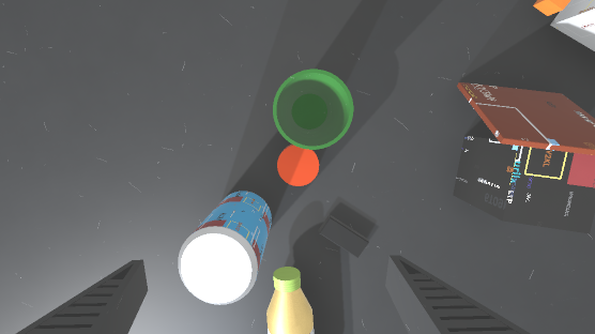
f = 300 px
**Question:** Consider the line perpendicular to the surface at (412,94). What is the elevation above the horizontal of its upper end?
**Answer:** 90°.

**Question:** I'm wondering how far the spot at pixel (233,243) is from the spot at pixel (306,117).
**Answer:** 6.5 inches.

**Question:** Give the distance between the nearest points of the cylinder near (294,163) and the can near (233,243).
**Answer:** 1.4 inches.

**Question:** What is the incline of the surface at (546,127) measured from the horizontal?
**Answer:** 58°.

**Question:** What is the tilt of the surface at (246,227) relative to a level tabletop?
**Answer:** 90°.

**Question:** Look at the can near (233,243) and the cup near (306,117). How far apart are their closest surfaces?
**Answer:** 3.2 inches.

